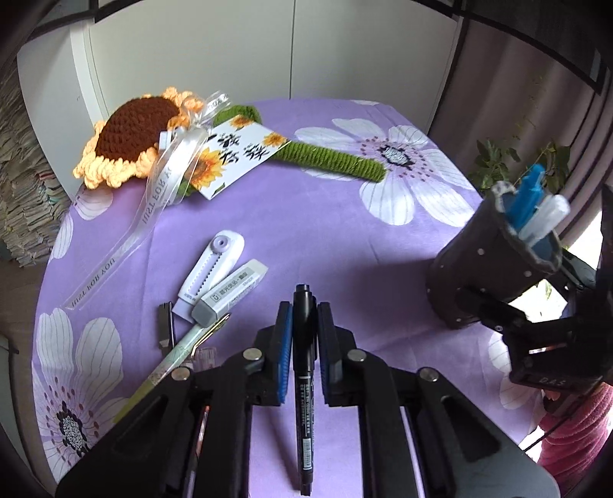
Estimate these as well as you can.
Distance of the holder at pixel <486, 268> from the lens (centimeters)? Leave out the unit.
11.0

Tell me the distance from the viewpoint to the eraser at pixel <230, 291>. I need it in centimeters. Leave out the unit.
14.8

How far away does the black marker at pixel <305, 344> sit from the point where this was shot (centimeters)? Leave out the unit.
10.4

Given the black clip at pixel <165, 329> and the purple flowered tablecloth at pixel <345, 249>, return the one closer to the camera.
black clip

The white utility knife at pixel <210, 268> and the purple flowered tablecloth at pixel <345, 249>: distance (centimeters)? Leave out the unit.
10.7

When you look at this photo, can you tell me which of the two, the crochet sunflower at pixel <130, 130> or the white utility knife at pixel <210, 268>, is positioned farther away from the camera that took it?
crochet sunflower

